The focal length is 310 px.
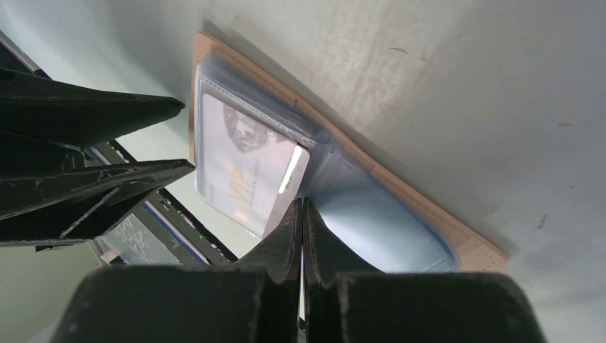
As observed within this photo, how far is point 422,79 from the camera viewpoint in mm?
95

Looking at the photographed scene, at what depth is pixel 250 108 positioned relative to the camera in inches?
4.93

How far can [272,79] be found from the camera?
0.428 feet

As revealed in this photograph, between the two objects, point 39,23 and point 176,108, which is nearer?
point 176,108

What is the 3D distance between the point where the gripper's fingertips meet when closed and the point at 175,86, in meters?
0.107

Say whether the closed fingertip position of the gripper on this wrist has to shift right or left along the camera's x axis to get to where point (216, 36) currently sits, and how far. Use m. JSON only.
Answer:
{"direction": "left", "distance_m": 0.039}

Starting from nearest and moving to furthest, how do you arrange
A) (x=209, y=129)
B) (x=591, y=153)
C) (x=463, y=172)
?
(x=591, y=153) → (x=463, y=172) → (x=209, y=129)

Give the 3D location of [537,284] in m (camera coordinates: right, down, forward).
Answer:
(0.083, 0.040, 0.109)

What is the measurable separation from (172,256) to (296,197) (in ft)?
1.037

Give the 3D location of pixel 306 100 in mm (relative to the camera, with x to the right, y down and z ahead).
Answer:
(0, -30, 128)

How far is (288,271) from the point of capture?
0.071 meters

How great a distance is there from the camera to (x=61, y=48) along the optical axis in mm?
262

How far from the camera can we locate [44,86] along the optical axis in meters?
0.153

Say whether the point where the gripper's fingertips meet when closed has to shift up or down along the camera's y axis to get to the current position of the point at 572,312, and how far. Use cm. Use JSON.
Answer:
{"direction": "down", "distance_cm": 3.2}

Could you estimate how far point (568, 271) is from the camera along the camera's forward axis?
0.100 meters

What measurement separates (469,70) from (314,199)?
0.269 ft

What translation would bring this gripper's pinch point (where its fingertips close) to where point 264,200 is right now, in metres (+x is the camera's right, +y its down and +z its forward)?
(-0.019, -0.002, 0.008)

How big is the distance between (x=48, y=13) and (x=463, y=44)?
0.302 metres

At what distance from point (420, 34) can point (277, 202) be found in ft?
0.317

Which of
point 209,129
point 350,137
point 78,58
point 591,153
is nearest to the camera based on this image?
point 591,153

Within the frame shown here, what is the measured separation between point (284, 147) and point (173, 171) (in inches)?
3.04

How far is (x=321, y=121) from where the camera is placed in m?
0.126

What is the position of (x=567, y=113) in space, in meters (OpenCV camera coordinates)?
(0.067, -0.015, 0.078)

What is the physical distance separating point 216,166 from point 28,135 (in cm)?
11.0

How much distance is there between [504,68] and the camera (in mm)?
81

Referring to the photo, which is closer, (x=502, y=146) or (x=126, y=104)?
(x=502, y=146)

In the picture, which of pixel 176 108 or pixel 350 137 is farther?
pixel 176 108
